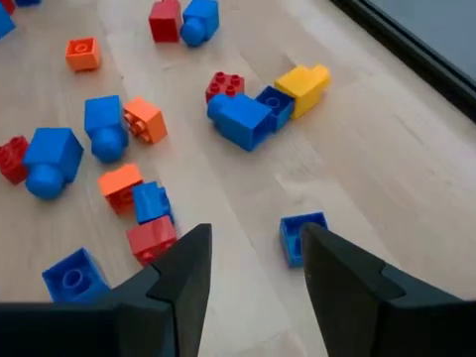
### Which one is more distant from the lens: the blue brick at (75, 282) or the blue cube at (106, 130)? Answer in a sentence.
Checking the blue brick at (75, 282) against the blue cube at (106, 130), the farther from the camera turns out to be the blue cube.

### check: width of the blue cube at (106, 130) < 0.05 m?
Yes.

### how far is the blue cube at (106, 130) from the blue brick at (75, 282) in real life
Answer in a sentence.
The vector from the blue brick at (75, 282) to the blue cube at (106, 130) has a length of 130 mm.

